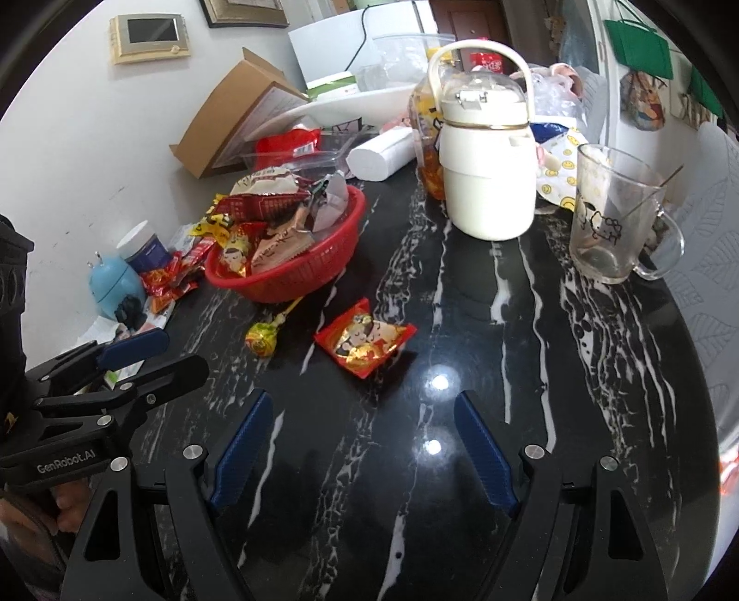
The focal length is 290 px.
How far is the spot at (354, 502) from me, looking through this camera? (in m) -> around 0.143 meters
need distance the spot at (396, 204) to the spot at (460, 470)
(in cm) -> around 32.2 centimeters
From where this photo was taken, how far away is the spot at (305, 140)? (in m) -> around 0.459 meters
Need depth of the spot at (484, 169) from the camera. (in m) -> around 0.201 meters
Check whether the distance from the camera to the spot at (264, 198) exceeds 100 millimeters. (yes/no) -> yes
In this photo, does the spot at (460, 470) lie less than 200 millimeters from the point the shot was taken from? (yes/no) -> yes
